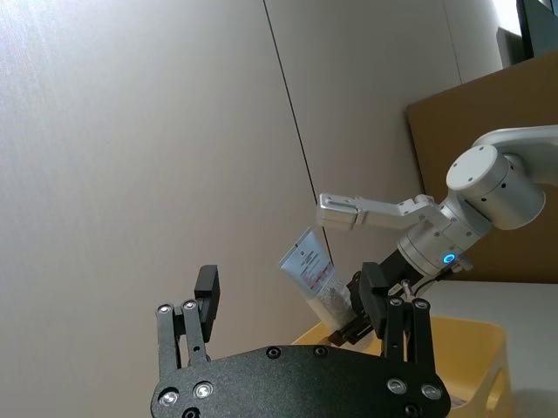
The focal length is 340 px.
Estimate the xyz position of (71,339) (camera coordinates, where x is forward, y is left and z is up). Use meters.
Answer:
(0.380, 0.232, -0.144)

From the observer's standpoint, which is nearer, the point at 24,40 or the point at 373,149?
the point at 24,40

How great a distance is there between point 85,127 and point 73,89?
0.048 m

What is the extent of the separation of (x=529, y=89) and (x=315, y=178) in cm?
51.1

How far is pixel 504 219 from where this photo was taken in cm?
35.9

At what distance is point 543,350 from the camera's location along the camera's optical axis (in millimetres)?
614

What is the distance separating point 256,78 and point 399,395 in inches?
23.48

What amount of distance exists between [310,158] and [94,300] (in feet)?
1.496

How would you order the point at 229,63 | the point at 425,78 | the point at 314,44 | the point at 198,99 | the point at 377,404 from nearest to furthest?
1. the point at 377,404
2. the point at 198,99
3. the point at 229,63
4. the point at 314,44
5. the point at 425,78

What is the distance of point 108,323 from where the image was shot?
408 mm

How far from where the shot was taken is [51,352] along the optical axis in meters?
0.367

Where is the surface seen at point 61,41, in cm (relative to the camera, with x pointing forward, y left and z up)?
(41.0, 26.2, 20.5)

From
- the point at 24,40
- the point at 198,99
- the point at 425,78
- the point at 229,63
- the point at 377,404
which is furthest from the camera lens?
the point at 425,78

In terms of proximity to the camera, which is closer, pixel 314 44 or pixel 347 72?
pixel 314 44

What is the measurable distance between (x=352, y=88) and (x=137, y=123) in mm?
543

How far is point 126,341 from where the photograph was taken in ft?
1.373

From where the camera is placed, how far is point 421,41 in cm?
112.2

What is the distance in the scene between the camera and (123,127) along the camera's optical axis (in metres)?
0.448

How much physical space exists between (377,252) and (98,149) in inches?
24.69

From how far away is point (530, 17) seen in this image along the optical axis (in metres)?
2.123

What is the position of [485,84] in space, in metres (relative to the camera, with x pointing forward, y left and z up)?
(0.794, -0.484, 0.294)

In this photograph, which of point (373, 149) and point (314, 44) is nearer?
point (314, 44)

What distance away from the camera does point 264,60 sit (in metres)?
0.638
